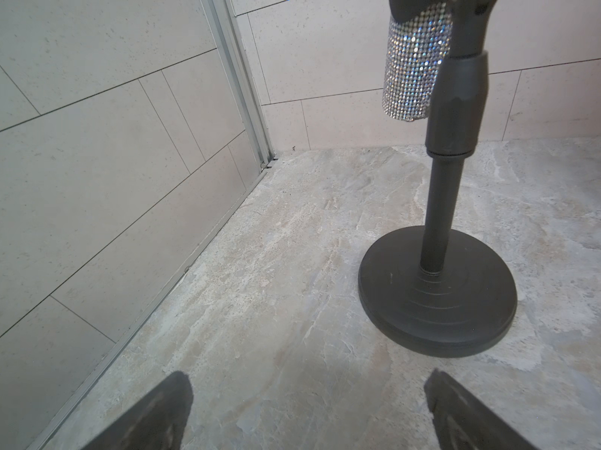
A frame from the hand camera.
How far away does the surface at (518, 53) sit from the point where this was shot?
It's roughly 30.4 cm from the lens.
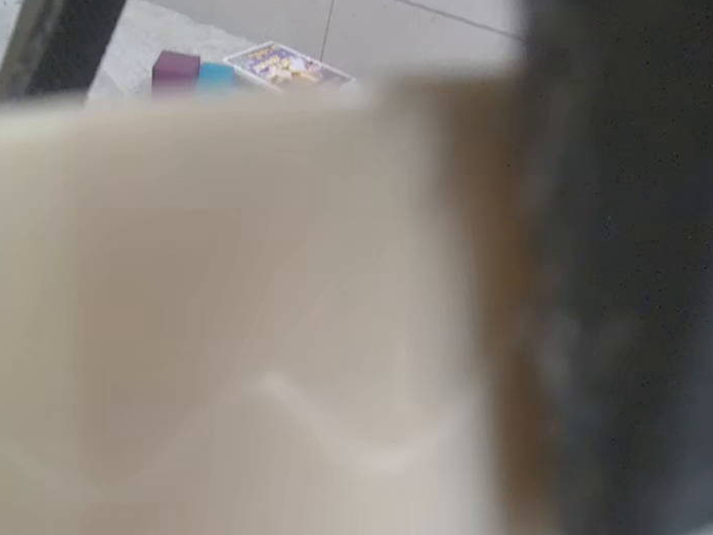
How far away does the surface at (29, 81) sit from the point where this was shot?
It's roughly 9.0 cm from the lens.
